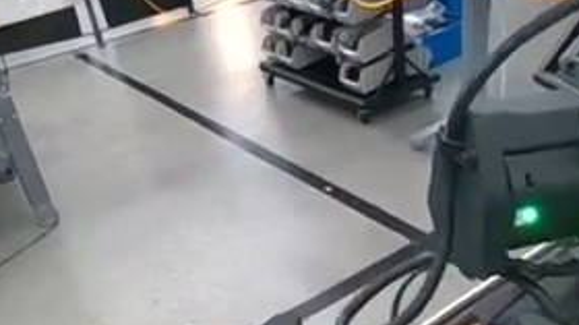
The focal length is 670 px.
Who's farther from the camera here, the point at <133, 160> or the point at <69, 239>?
The point at <133, 160>

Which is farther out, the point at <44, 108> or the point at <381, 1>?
The point at <44, 108>

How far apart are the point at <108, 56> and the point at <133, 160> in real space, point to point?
Approx. 6.1 ft

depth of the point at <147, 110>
Approx. 13.0 ft

